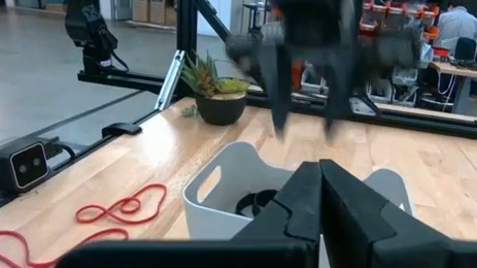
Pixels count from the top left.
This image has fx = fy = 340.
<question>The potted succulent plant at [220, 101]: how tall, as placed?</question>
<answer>I'd say 100 mm.</answer>
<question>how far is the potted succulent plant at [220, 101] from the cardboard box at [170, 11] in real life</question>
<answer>I'd say 4707 mm.</answer>
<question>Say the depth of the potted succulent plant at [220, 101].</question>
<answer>Looks like 608 mm.</answer>
